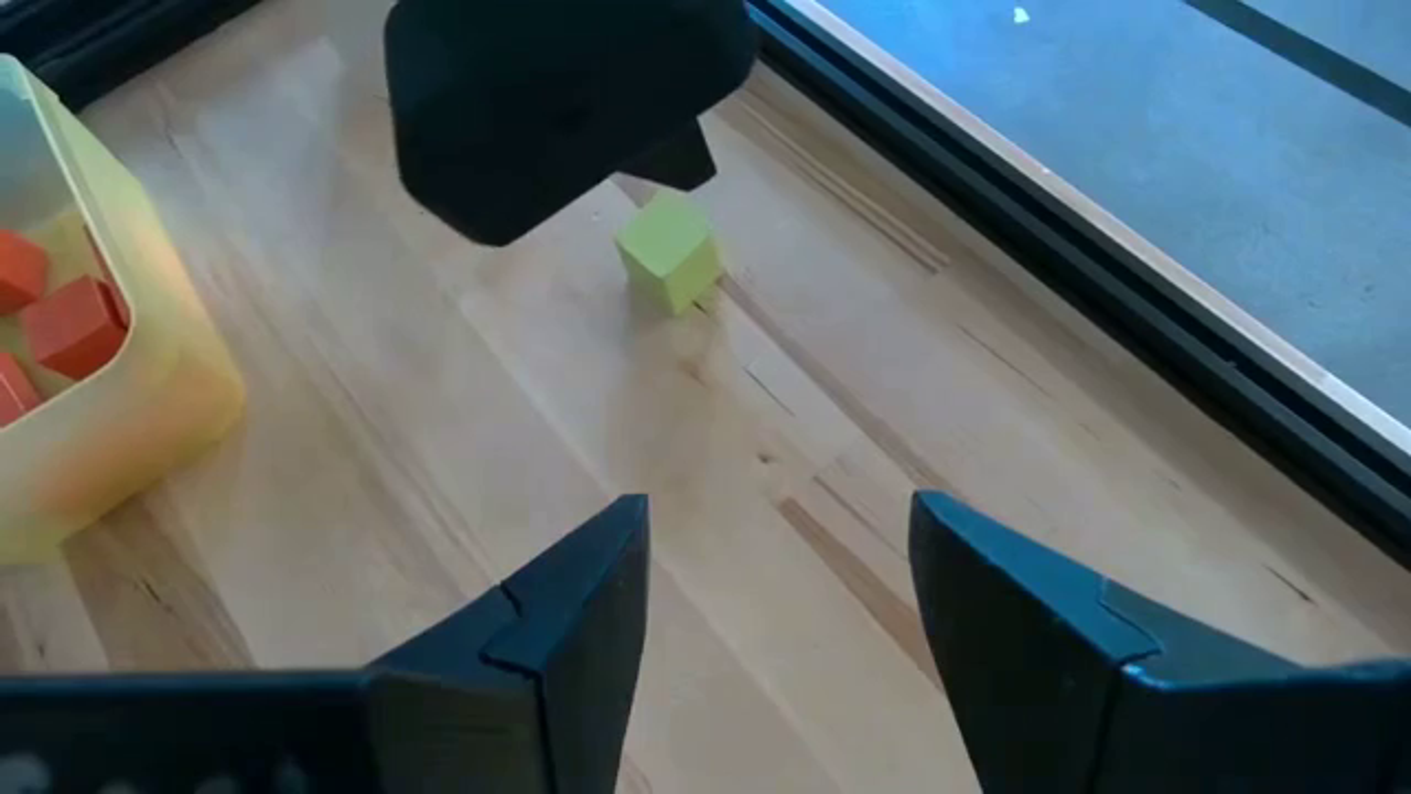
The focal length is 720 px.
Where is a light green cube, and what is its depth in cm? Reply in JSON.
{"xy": [669, 252], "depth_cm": 27.1}
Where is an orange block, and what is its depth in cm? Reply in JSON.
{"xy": [71, 320], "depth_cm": 28.1}
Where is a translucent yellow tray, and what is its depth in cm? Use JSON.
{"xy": [120, 422], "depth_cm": 25.1}
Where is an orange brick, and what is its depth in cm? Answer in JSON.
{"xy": [16, 395], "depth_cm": 29.1}
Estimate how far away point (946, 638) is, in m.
0.091
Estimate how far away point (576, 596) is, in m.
0.072
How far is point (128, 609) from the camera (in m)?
0.267
